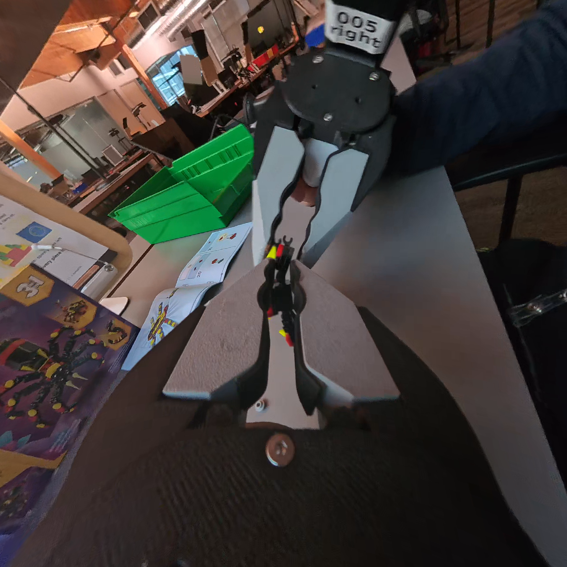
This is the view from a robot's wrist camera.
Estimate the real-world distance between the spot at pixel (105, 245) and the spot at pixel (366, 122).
16.2 inches.
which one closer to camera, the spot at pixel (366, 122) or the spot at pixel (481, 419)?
The spot at pixel (481, 419).
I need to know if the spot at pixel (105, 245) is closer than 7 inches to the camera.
No.
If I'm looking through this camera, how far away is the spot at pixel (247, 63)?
149.8 inches.
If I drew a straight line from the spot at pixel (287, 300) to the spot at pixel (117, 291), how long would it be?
18.9 inches.
